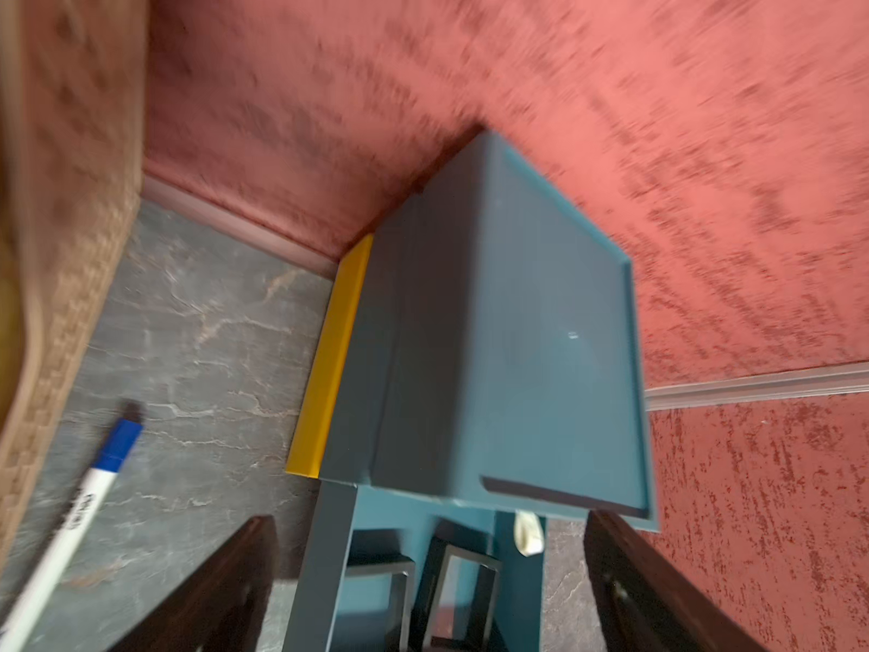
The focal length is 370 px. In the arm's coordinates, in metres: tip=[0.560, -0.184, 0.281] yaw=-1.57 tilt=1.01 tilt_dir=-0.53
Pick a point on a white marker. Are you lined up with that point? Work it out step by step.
White marker: pixel (32, 605)
Going straight down, the gripper lands at: (221, 488)
Gap right in the image ≈ -0.089 m
Gap up in the image ≈ -0.055 m
Image right, in the arm's axes = (cos(yaw), sin(yaw)) = (cos(-1.57), sin(-1.57)) = (0.001, -1.000)
Image up, in the arm's axes = (-sin(yaw), cos(yaw)) = (1.000, 0.001)
Move = gap right · image right + gap up · image up = -0.089 · (0.001, -1.000) + (-0.055) · (1.000, 0.001) = (-0.055, 0.089) m
Target = tip + move = (0.560, -0.184) + (-0.055, 0.089) = (0.505, -0.095) m
Length of the move = √((-0.055)² + 0.089²) = 0.105 m
Lined up (within 0.02 m)? 0.105 ≥ 0.02, so no
